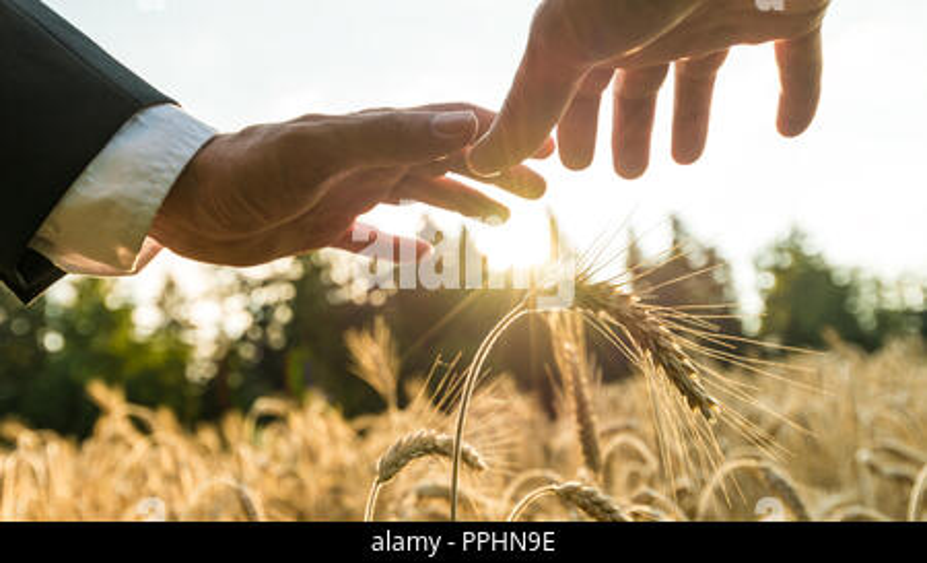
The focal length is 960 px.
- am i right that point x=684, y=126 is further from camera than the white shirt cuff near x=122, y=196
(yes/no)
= yes
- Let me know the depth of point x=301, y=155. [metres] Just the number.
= 0.425
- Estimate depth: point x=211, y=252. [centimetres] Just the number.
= 51.2
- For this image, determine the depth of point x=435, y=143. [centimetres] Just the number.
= 41.1
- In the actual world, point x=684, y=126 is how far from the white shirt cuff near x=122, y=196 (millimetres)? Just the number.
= 295
